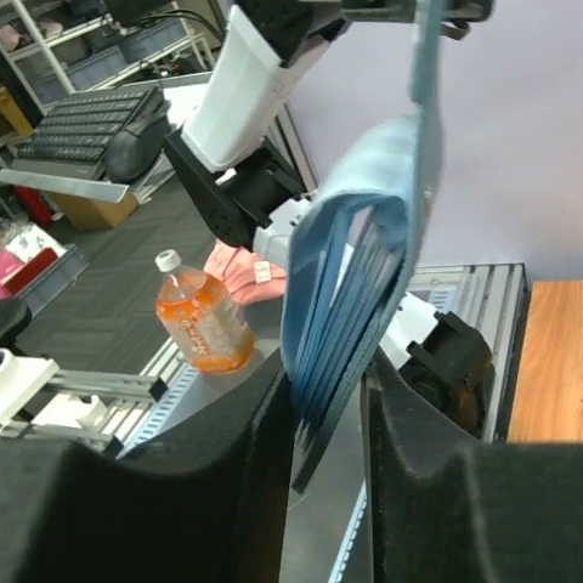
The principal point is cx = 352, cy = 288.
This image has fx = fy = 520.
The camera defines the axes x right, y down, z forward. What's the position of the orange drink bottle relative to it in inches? (-8.3, 1.9, 28.6)
